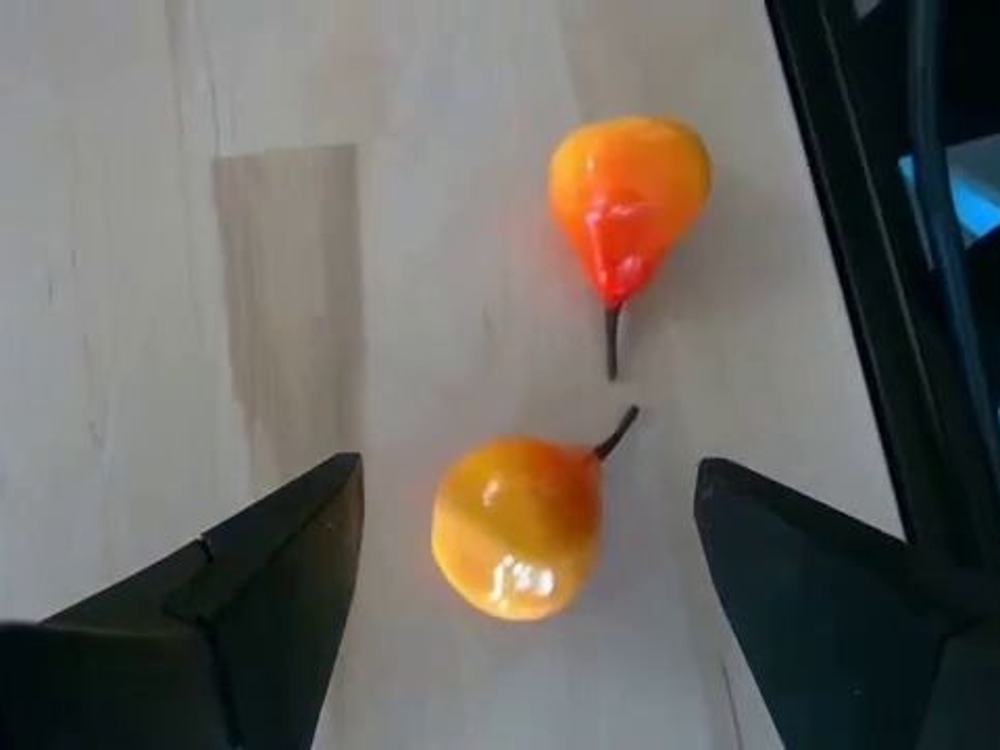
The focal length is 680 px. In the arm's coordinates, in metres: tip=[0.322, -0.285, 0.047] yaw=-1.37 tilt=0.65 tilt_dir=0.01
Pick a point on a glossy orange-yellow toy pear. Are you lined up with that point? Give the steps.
Glossy orange-yellow toy pear: at (517, 509)
Spot straight below the gripper: (528, 500)
Error right in the picture ~ -0.002 m
Error up in the picture ~ -0.002 m
Picture right, in the arm's axes = (cos(yaw), sin(yaw)) = (cos(-1.37), sin(-1.37)) = (0.199, -0.980)
Picture up, in the arm's axes = (-sin(yaw), cos(yaw)) = (0.980, 0.199)
Move = error right * picture right + error up * picture up = -0.002 * (0.199, -0.980) + (-0.002) * (0.980, 0.199) = (-0.002, 0.002) m
Goal = tip + move = (0.322, -0.285) + (-0.002, 0.002) = (0.320, -0.283) m
Distance to move = sqrt((-0.002)**2 + 0.002**2) = 0.003 m
Lined up (within 0.02 m)? 0.003 < 0.02, so yes
